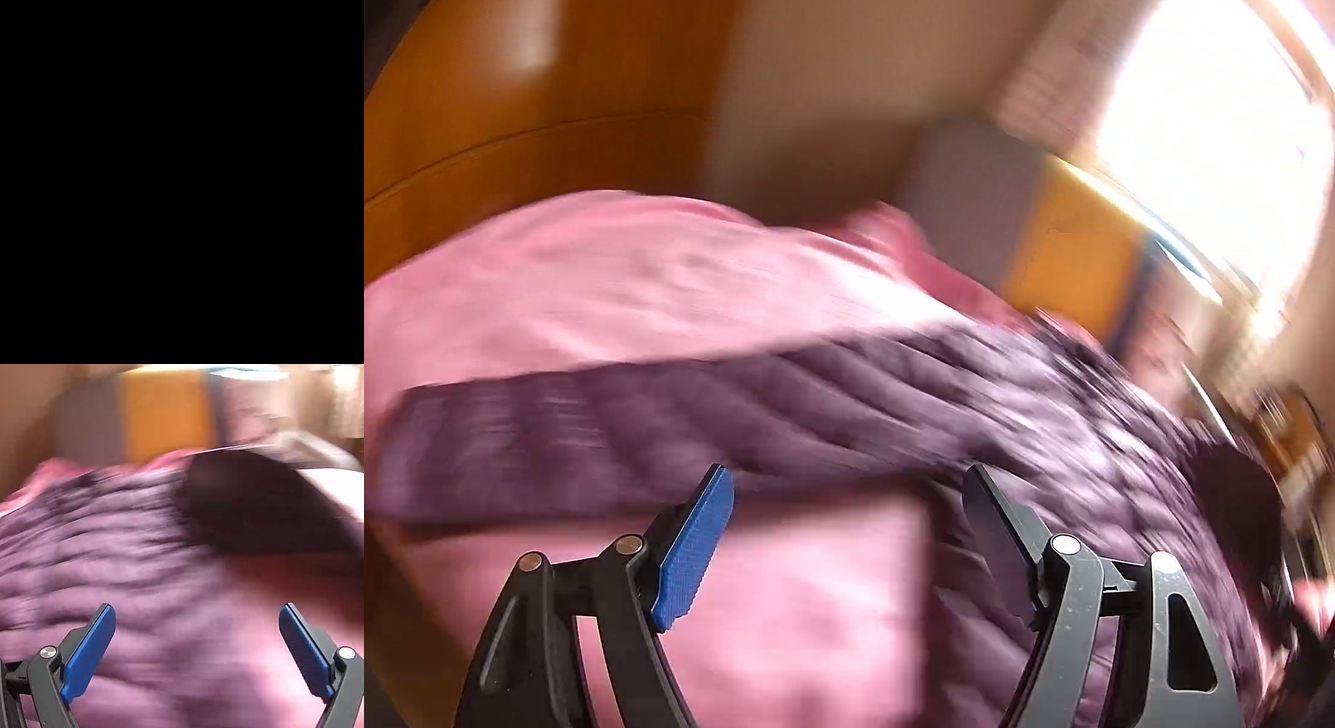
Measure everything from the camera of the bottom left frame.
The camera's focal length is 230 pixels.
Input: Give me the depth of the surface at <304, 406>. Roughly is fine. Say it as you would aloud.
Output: one hundred fourteen centimetres
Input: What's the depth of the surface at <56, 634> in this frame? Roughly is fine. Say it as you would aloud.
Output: seventeen centimetres
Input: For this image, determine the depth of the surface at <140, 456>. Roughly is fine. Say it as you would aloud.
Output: ninety-five centimetres
